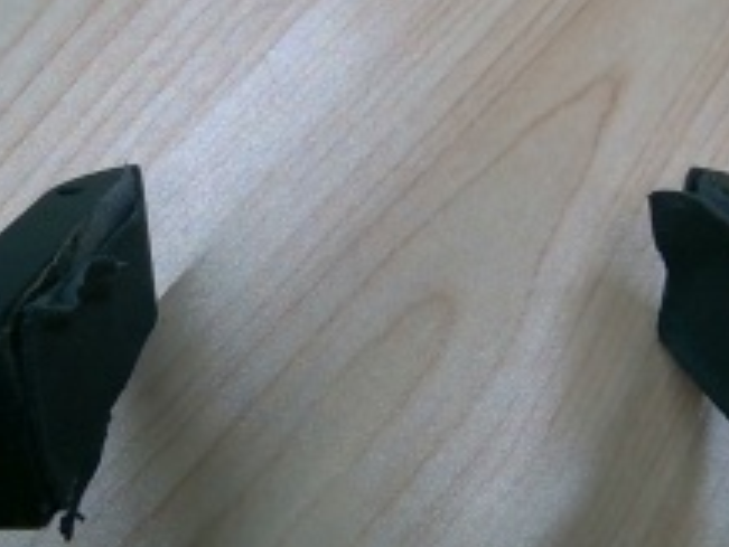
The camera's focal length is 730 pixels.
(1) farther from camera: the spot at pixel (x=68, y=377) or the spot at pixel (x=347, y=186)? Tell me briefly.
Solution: That would be the spot at pixel (x=347, y=186).
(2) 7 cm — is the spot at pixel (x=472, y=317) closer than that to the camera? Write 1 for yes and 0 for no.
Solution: 0
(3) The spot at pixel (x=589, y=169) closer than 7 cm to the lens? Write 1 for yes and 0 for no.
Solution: 0
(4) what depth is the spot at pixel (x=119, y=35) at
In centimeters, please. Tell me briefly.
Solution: That's 12.1 cm.
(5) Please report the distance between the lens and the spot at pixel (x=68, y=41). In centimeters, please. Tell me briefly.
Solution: I'd say 12.1 cm.
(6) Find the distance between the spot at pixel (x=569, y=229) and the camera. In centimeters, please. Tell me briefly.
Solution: Somewhere near 10.9 cm.
